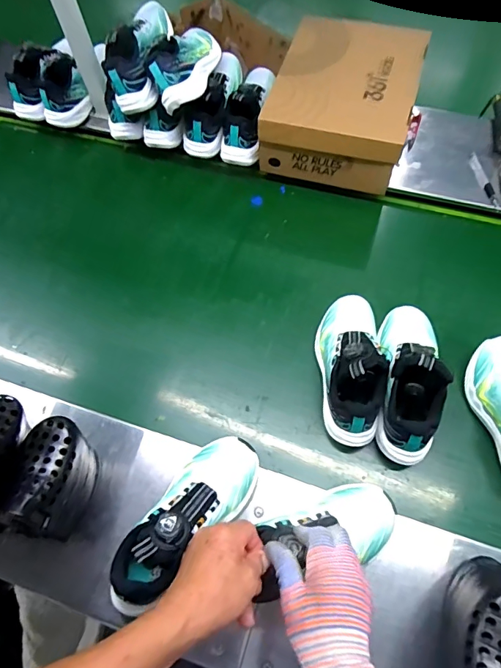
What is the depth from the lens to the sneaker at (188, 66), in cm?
76.7
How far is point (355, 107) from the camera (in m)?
0.76
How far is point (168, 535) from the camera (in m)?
0.48
